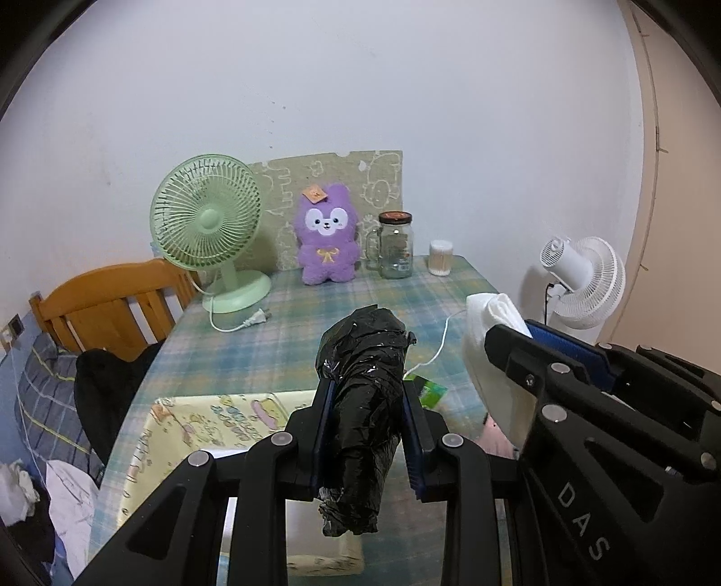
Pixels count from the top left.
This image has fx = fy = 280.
> From the camera's point of view, is point <434, 276> or point <574, 224> farther away?
1) point <574, 224> 2) point <434, 276>
1
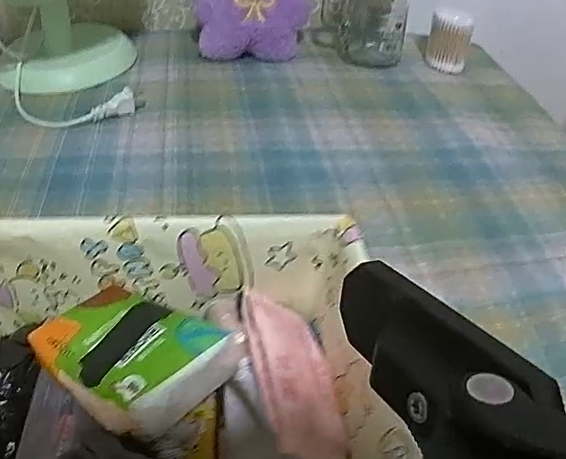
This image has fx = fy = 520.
> From the camera's point of view, is point <517, 276> or point <139, 100> farther away?
1) point <517, 276> 2) point <139, 100>
2
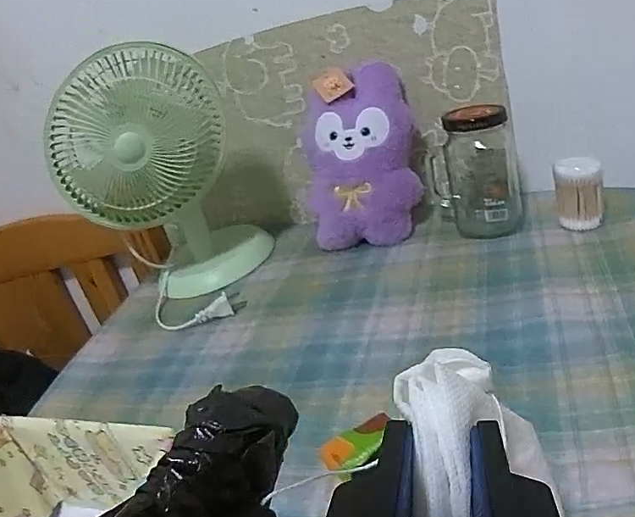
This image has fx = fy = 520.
> From the camera's point of view, is point <271, 209> or point <514, 351> farther away?
1) point <271, 209> 2) point <514, 351>
1
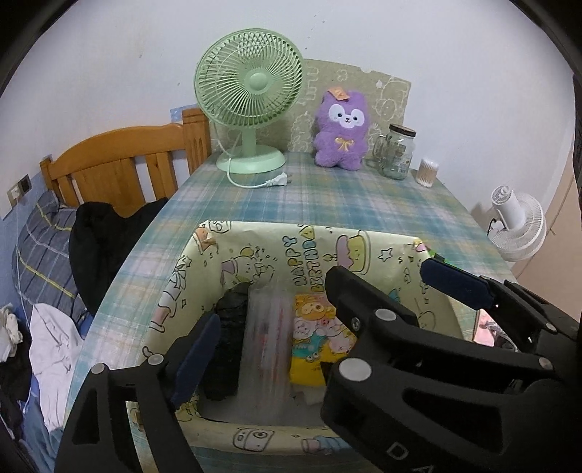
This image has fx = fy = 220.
> From the camera's point of view, is point <481, 220> or point <115, 263> farther away?
1) point <481, 220> 2) point <115, 263>
1
